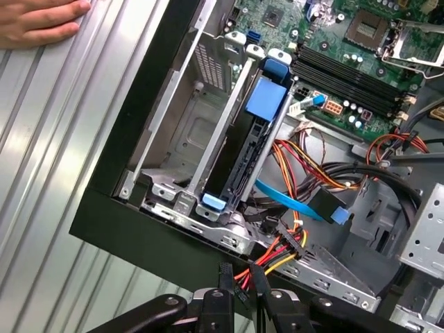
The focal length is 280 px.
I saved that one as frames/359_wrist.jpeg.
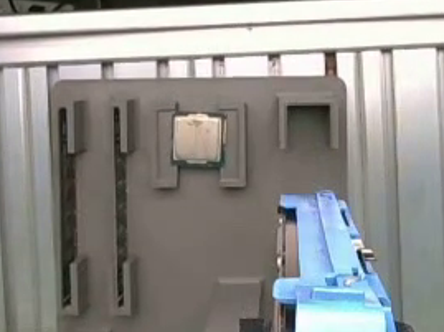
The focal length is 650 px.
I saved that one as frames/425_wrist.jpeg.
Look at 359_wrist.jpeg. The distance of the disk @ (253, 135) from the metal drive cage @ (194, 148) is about 162 mm.
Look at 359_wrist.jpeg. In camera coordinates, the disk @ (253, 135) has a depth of 204 mm.
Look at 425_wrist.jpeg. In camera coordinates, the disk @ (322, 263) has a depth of 171 mm.
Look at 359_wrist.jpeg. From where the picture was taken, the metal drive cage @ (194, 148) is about 355 mm away.
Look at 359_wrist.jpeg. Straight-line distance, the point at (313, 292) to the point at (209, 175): 108 mm.
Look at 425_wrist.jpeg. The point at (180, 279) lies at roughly 476 mm from the camera.
